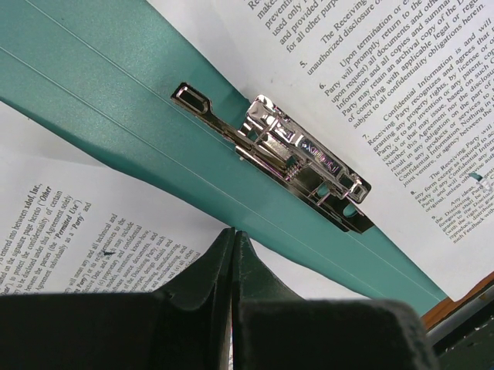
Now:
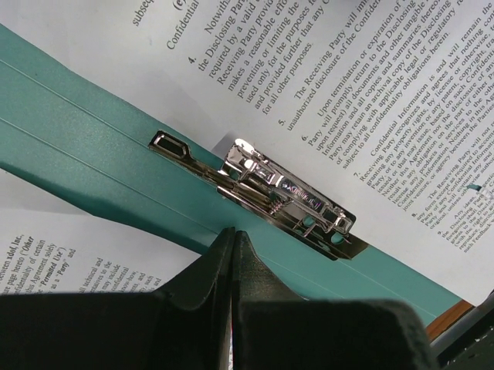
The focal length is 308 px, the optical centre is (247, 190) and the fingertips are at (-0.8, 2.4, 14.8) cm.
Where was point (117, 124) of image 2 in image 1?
[140, 77]
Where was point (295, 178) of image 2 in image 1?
[314, 139]
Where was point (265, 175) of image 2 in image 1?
[285, 133]
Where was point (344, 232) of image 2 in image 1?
[358, 200]
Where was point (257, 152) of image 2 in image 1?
[279, 109]
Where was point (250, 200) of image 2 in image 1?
[267, 163]
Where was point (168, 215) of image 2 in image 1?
[185, 175]
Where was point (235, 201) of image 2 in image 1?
[252, 162]
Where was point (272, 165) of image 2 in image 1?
[293, 124]
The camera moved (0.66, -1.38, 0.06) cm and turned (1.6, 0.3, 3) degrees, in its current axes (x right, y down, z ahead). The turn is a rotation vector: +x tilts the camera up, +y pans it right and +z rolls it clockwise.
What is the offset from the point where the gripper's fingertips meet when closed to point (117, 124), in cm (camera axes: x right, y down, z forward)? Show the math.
In image 1: (140, 77)
Lens distortion: small
With the camera's turn undone = (140, 77) rotated by (-1.6, -0.3, -3) degrees = (134, 92)
Disparity in y = 92 - 124 = -32 px
Pixels from centre = 92 - 190 = -98 px
Depth = (focal length * move down - pixels from centre * move ahead) / disparity = (308 * (-1.38) - (-98) * 0.06) / (-32) = (-425.04 - (-5.88)) / (-32) = -419.16 / (-32) = 13.1 cm
Right of the camera = (x - centre x) * depth / focal length = (117 - 247) * 13.1 / 308 = -5.5 cm
Down from the camera = (y - centre y) * depth / focal length = (124 - 190) * 13.1 / 308 = -2.8 cm
Offset = (right, down, depth) - fingertips = (-5.5, -2.8, 13.1) - (-0.8, 2.4, 14.8) = (-4.7, -5.2, -1.7) cm
Would closing now pinch that exact spot? no
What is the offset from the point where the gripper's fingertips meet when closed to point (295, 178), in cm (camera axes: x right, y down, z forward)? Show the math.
In image 1: (314, 139)
Lens distortion: small
With the camera's turn undone = (314, 139) rotated by (-1.6, -0.3, -3) degrees = (310, 144)
Disparity in y = 144 - 178 = -34 px
Pixels from centre = 144 - 190 = -46 px
Depth = (focal length * move down - pixels from centre * move ahead) / disparity = (308 * (-1.38) - (-46) * 0.06) / (-34) = (-425.04 - (-2.76)) / (-34) = -422.28 / (-34) = 12.4 cm
Right of the camera = (x - centre x) * depth / focal length = (295 - 247) * 12.4 / 308 = 1.9 cm
Down from the camera = (y - centre y) * depth / focal length = (178 - 190) * 12.4 / 308 = -0.5 cm
Offset = (right, down, depth) - fingertips = (1.9, -0.5, 12.4) - (-0.8, 2.4, 14.8) = (2.7, -2.9, -2.4) cm
Would closing now pinch that exact spot? no
